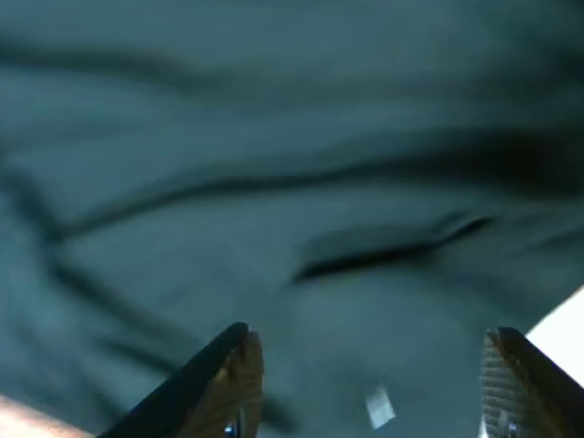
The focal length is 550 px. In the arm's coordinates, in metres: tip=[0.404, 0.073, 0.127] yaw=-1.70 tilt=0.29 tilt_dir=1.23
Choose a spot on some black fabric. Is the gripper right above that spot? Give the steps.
Black fabric: at (293, 89)
Where the gripper would land: (468, 120)
Error right in the image ≈ -0.075 m
Error up in the image ≈ 0.006 m
Image right, in the arm's axes = (cos(yaw), sin(yaw)) = (cos(-1.70), sin(-1.70)) = (-0.129, -0.992)
Image up, in the arm's axes = (-sin(yaw), cos(yaw)) = (0.992, -0.129)
Move = error right × image right + error up × image up = -0.075 × (-0.129, -0.992) + 0.006 × (0.992, -0.129) = (0.016, 0.074) m
New position = tip + move = (0.404, 0.073) + (0.016, 0.074) = (0.420, 0.147) m
Distance to move = √(0.016² + 0.074²) = 0.076 m
Lined up (within 0.02 m)? 0.076 ≥ 0.02, so no
